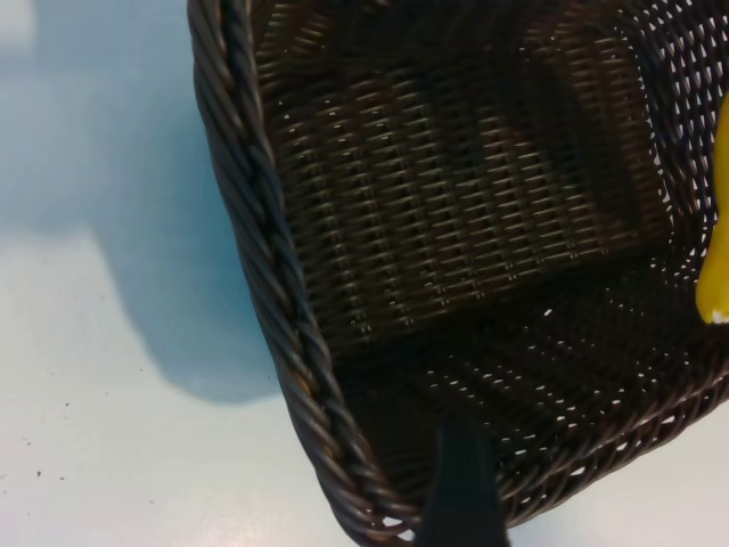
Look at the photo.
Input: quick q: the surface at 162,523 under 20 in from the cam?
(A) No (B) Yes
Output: B
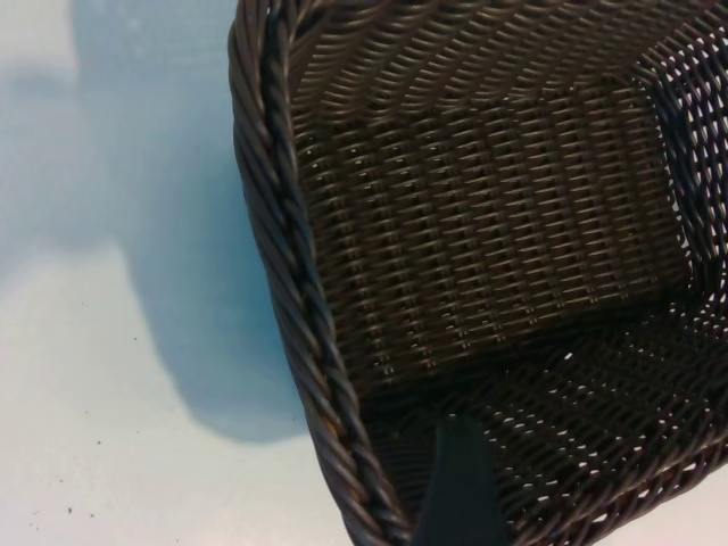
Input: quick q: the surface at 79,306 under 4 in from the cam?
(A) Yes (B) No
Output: B
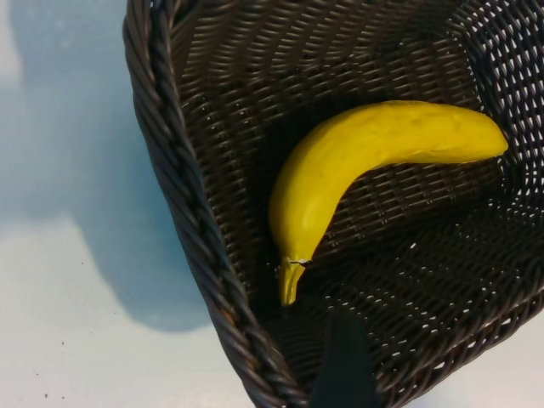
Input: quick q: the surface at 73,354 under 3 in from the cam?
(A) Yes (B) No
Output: B
